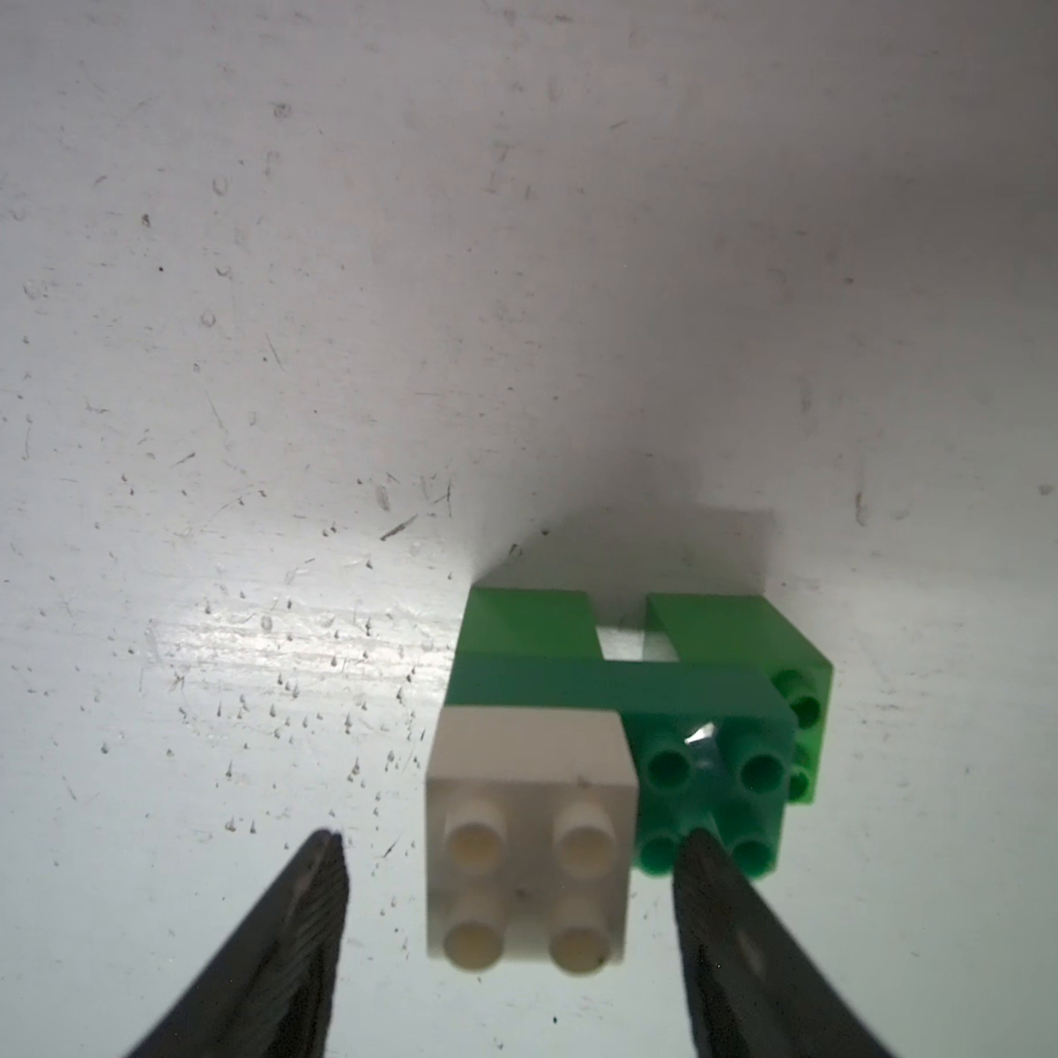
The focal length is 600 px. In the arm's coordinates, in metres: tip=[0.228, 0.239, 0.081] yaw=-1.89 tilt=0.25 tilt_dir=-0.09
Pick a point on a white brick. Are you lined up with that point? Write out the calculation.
White brick: at (529, 852)
Where the gripper would land: (514, 861)
Error right in the image ≈ 0.002 m
Error up in the image ≈ 0.006 m
Image right, in the arm's axes = (cos(yaw), sin(yaw)) = (cos(-1.89), sin(-1.89)) = (-0.314, -0.949)
Image up, in the arm's axes = (-sin(yaw), cos(yaw)) = (0.949, -0.314)
Move = error right × image right + error up × image up = 0.002 × (-0.314, -0.949) + 0.006 × (0.949, -0.314) = (0.005, -0.004) m
Target = tip + move = (0.228, 0.239) + (0.005, -0.004) = (0.233, 0.235) m
Length of the move = √(0.005² + (-0.004)²) = 0.006 m
Lined up (within 0.02 m)? 0.006 < 0.02, so yes
